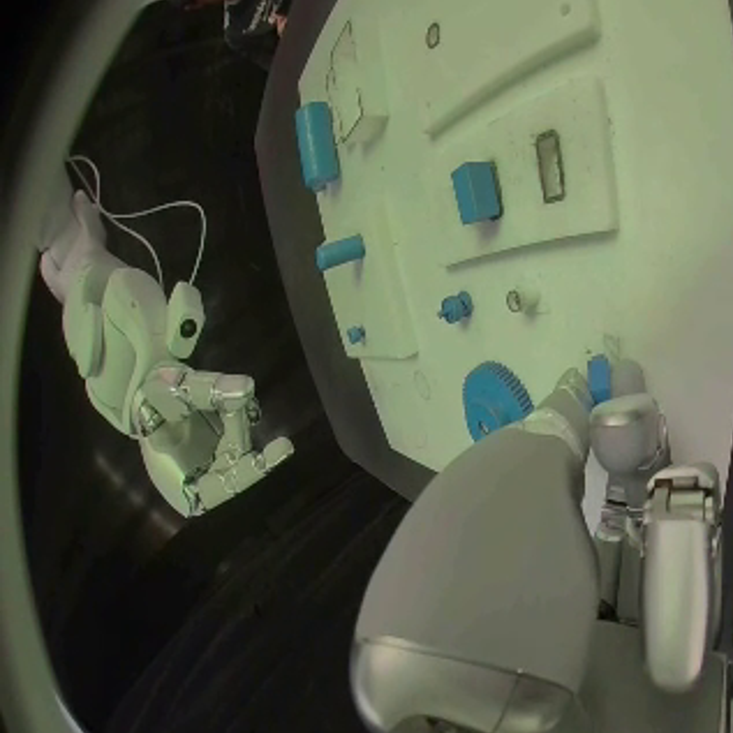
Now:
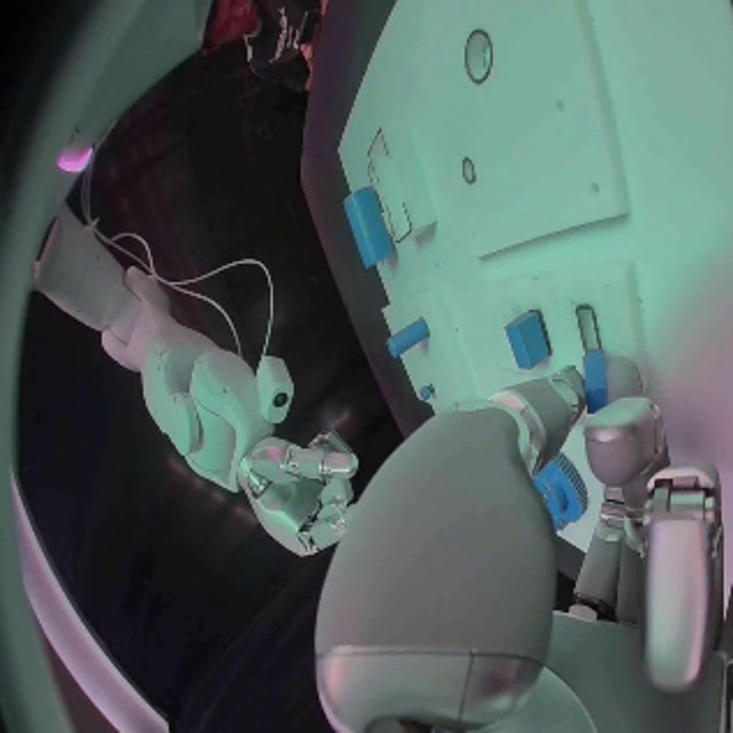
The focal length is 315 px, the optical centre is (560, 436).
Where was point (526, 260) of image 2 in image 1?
[482, 118]
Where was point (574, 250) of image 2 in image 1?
[538, 87]
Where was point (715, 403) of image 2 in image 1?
[702, 227]
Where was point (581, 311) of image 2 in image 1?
[542, 141]
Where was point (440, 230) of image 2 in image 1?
[391, 125]
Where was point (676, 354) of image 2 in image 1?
[652, 174]
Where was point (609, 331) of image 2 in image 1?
[574, 154]
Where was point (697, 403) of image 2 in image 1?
[679, 232]
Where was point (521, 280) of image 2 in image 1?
[475, 134]
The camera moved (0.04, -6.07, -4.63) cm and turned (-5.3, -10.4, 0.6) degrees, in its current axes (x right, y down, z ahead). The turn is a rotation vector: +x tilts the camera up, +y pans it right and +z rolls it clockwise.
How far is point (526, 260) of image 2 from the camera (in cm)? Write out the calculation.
Same point in image 1: (482, 118)
Lens distortion: too large to triangulate
Depth by eye ≈ 16.3 cm
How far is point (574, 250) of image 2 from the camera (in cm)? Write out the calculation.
Same point in image 1: (538, 87)
Lens distortion: too large to triangulate
Depth by eye ≈ 13.9 cm
